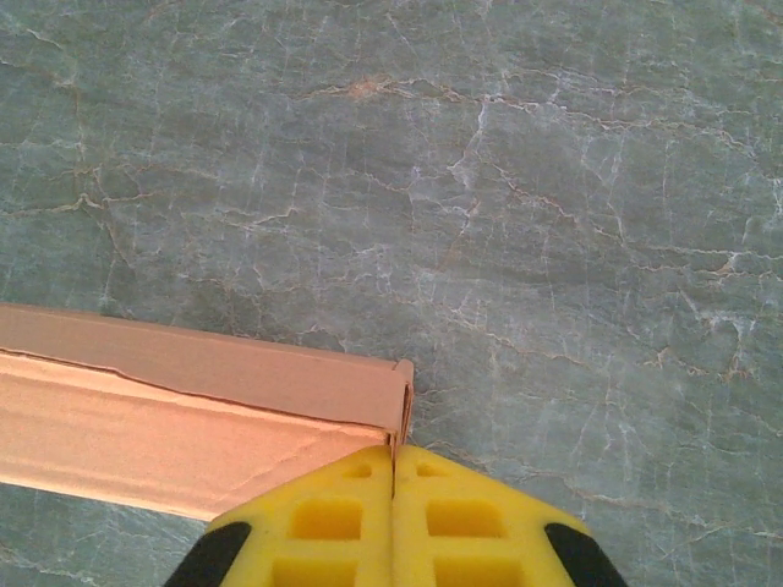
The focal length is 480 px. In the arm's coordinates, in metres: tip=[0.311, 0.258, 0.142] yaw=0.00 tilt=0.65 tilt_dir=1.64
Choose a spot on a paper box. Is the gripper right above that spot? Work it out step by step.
Paper box: pixel (185, 405)
Where the gripper would land: (413, 420)
Offset right in the picture ~ -0.049 m
Offset up in the picture ~ 0.012 m
Picture right, in the arm's axes = (cos(yaw), sin(yaw)) = (cos(0.00), sin(0.00)) = (1.000, 0.000)
Picture up, in the arm's axes = (-sin(yaw), cos(yaw)) = (0.000, 1.000)
Move = offset right * picture right + offset up * picture up = -0.049 * (1.000, 0.000) + 0.012 * (0.000, 1.000) = (-0.049, 0.012) m
Goal = tip + move = (0.311, 0.258) + (-0.049, 0.012) = (0.262, 0.270) m
Distance to move = sqrt((-0.049)**2 + 0.012**2) = 0.050 m
Lined up (within 0.02 m)? 0.050 >= 0.02, so no
